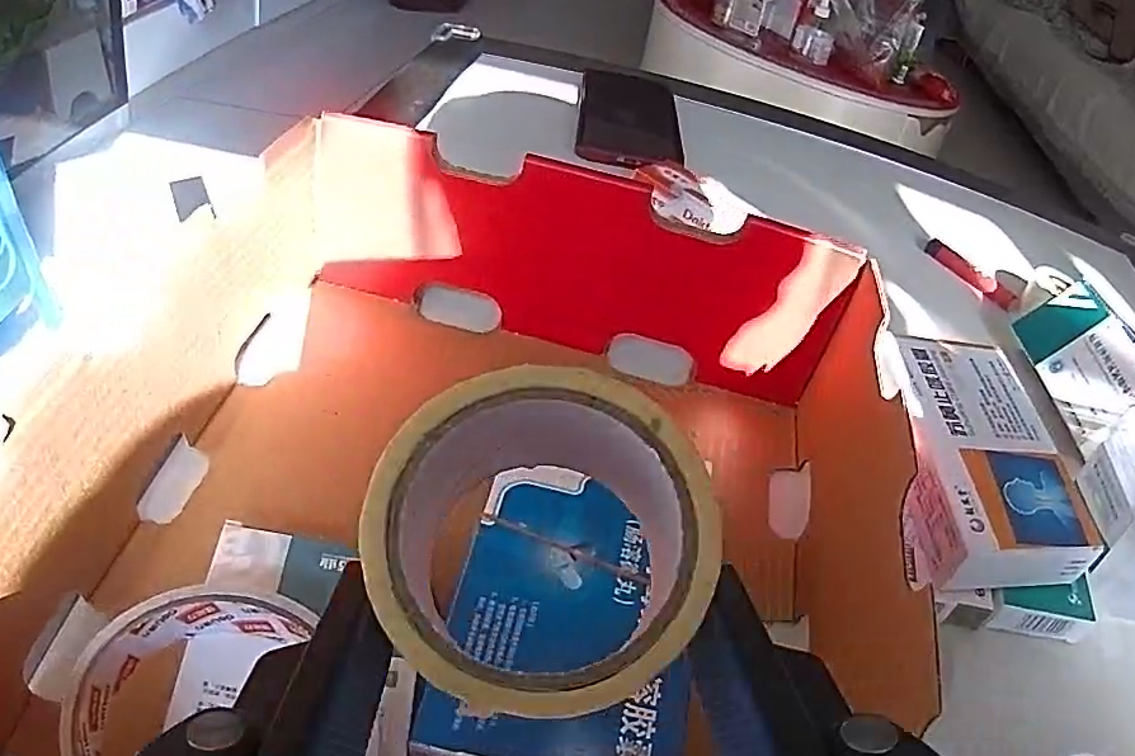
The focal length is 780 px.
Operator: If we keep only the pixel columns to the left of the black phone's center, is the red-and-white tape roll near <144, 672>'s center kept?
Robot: yes
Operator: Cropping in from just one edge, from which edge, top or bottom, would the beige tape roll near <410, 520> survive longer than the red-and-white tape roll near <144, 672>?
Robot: bottom
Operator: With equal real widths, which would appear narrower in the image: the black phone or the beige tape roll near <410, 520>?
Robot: the black phone
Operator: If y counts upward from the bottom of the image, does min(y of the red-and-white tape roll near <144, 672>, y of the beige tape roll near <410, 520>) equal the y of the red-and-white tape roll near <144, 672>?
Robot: yes
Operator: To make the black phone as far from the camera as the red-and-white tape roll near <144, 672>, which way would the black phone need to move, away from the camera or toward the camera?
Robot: toward the camera
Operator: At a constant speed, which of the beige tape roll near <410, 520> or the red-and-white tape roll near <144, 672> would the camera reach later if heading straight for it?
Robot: the red-and-white tape roll
